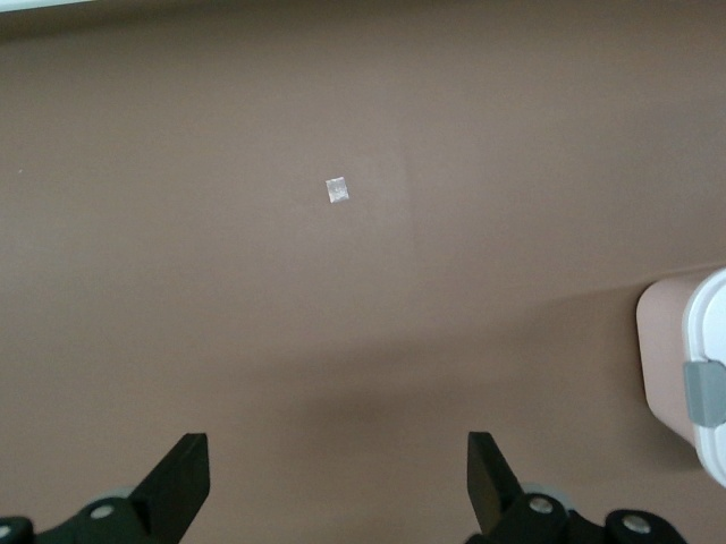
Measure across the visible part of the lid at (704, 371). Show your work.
Real size: about 18.9 cm
Edge pixels: (704, 281), (704, 465)
Apparent size = 465 - 281 = 184 px
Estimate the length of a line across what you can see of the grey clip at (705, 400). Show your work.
Real size: about 6.4 cm
Edge pixels: (705, 362), (705, 426)
Apparent size = 426 - 362 = 64 px
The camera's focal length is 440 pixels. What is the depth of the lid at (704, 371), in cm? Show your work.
Distance = focal length * real size / apparent size = 440 * 18.9 / 184 = 45.2 cm
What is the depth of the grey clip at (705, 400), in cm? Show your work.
Distance = focal length * real size / apparent size = 440 * 6.4 / 64 = 44.0 cm
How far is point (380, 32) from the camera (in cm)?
55.3
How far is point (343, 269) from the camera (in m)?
0.575
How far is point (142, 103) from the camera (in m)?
0.564
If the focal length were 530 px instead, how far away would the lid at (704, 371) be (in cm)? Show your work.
Distance = focal length * real size / apparent size = 530 * 18.9 / 184 = 54.4 cm
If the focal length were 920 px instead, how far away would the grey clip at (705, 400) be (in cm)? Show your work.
Distance = focal length * real size / apparent size = 920 * 6.4 / 64 = 92.0 cm
